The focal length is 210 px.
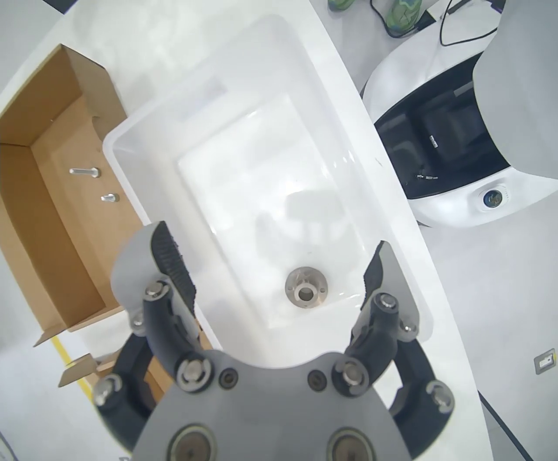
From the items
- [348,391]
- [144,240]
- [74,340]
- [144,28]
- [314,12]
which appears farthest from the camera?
[74,340]

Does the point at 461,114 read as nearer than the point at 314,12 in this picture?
No

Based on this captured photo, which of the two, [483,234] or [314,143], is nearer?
[314,143]

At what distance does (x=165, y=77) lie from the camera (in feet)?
0.875

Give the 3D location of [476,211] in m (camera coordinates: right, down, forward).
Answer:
(0.562, -0.062, 0.543)

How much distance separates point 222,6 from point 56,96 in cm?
26.1

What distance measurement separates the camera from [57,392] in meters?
0.485

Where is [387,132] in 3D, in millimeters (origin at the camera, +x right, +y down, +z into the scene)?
(375, -328, 662)

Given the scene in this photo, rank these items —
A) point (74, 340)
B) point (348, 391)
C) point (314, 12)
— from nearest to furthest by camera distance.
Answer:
point (348, 391) < point (314, 12) < point (74, 340)

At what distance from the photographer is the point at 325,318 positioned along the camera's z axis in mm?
282

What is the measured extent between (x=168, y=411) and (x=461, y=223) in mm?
783

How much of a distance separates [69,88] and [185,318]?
394mm

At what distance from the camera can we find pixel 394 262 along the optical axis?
104 mm

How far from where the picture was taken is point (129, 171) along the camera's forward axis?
20.1 cm

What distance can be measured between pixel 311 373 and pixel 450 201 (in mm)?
708

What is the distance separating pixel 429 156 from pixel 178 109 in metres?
0.752

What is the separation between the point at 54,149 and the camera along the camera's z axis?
31.3cm

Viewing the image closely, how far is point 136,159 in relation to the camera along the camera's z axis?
218mm

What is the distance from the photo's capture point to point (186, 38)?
9.98 inches

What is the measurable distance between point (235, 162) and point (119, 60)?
0.227 metres

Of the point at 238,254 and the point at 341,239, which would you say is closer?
the point at 341,239

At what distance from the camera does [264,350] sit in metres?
0.308

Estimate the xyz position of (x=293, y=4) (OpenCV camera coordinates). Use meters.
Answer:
(0.025, -0.267, 0.225)
